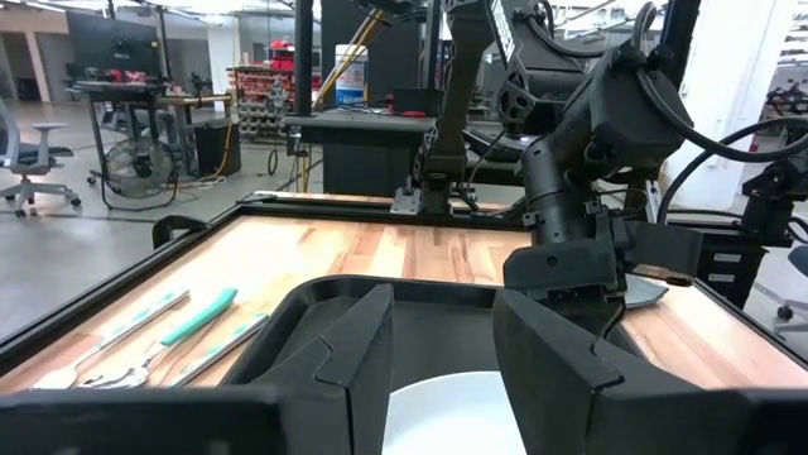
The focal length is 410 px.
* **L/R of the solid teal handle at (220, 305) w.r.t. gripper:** left
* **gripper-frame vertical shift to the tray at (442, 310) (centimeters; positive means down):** 19.8
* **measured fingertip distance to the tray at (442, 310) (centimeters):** 38.4
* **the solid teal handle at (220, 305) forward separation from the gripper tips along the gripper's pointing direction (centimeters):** 30.4
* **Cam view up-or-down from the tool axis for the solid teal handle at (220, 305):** down
